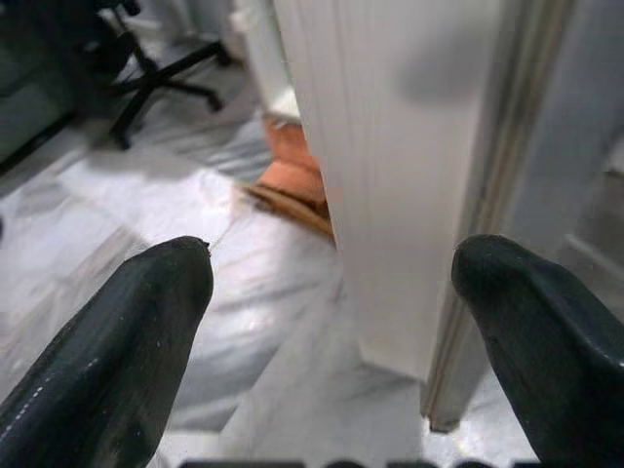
Need depth of point 158,291 from the camera.
Maybe 7.1 centimetres.
Say the depth of point 186,413.
76.0 centimetres from the camera.
I want the one farther from the camera, point 78,274 or point 148,259.
Point 78,274 is the more distant one.
i need the depth for point 481,305
Maybe 9.1 centimetres.
What distance is there between point 78,274 and point 148,259?
About 109.6 centimetres.
Which is further into the scene, point 243,175 or point 300,295?
Point 243,175.
